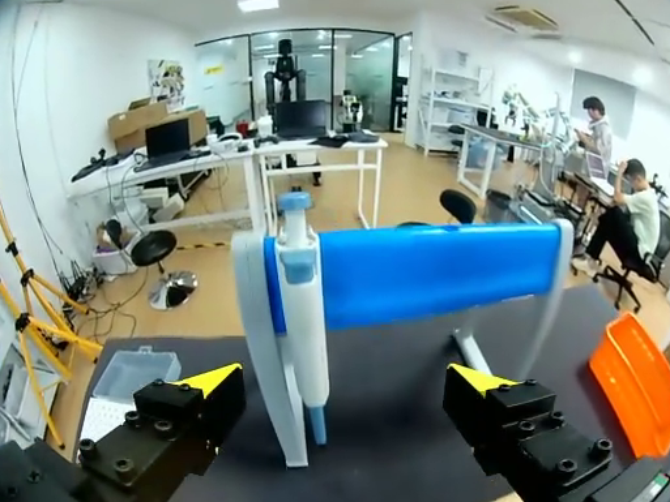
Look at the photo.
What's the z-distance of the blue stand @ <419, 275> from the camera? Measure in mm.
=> 191 millimetres, roughly.
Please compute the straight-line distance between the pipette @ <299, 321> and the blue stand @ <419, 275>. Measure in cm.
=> 9.1 centimetres or so.
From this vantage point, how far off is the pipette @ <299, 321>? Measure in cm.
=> About 15.6 centimetres from the camera.
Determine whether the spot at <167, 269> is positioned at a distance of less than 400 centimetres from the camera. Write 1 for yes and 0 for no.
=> 1
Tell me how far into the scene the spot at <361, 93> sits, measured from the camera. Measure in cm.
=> Its depth is about 497.0 centimetres.
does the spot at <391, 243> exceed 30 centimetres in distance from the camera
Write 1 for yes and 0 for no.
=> 0
